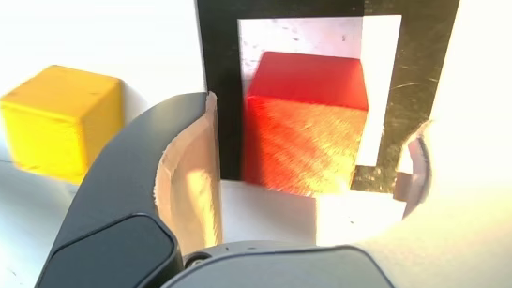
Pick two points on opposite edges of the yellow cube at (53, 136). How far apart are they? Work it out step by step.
True size ≈ 5.4 cm
Opposite edges: (43, 174), (74, 68)
Apparent size = √((74 − 43)² + (174 − 68)²) = 110 px
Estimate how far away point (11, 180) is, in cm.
25.6
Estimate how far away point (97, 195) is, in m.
0.081
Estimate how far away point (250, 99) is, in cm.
11.9
